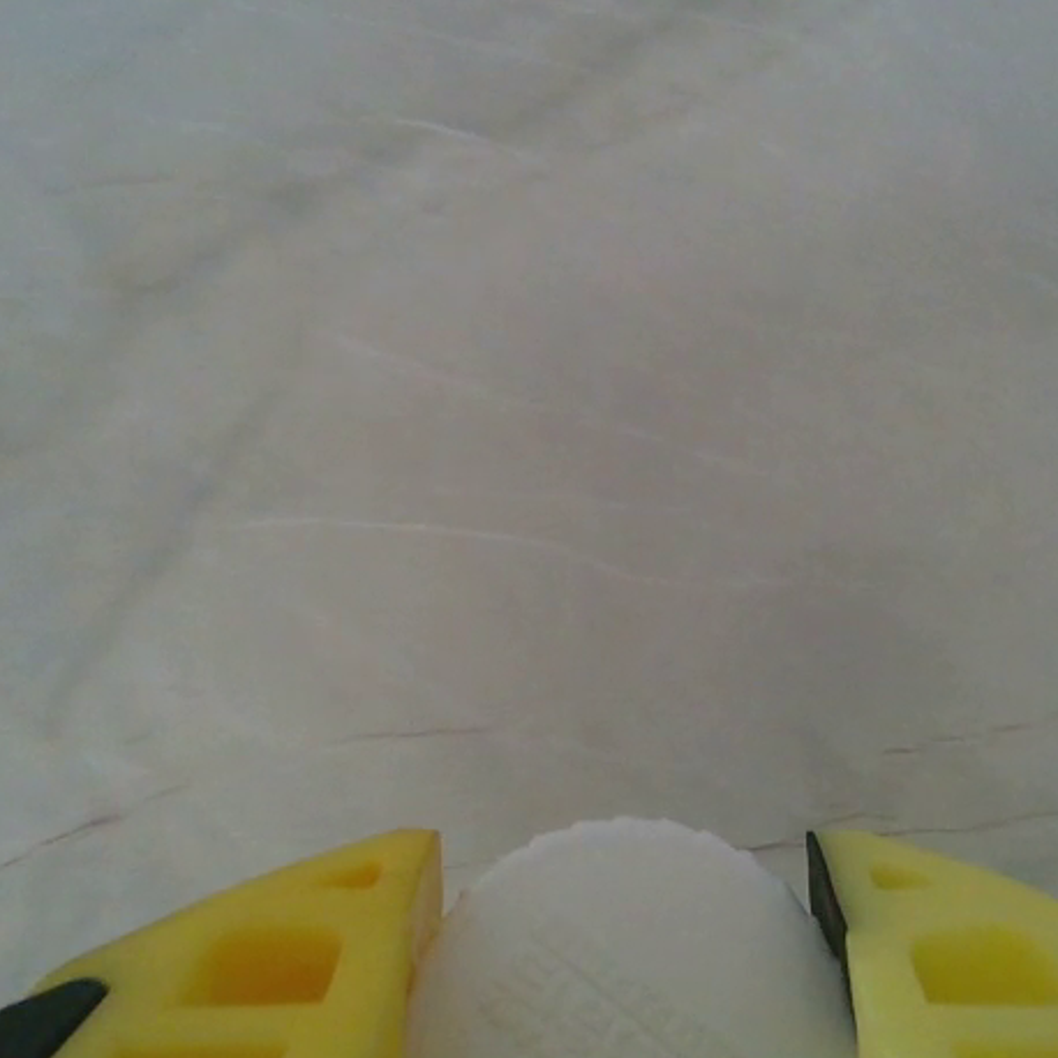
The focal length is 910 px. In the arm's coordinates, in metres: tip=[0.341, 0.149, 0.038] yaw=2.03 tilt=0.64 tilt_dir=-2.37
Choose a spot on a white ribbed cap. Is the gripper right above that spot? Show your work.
White ribbed cap: pixel (631, 973)
Spot straight below the gripper: (622, 879)
Gap right in the image ≈ 0.007 m
Gap up in the image ≈ -0.002 m
Image right, in the arm's axes = (cos(yaw), sin(yaw)) = (cos(2.03), sin(2.03)) = (-0.443, 0.896)
Image up, in the arm's axes = (-sin(yaw), cos(yaw)) = (-0.896, -0.443)
Move = gap right * image right + gap up * image up = 0.007 * (-0.443, 0.896) + (-0.002) * (-0.896, -0.443) = (-0.001, 0.007) m
Goal = tip + move = (0.341, 0.149) + (-0.001, 0.007) = (0.340, 0.156) m
Distance to move = sqrt((-0.001)^2 + 0.007^2) = 0.007 m
Lined up (within 0.02 m)? 0.007 < 0.02, so yes
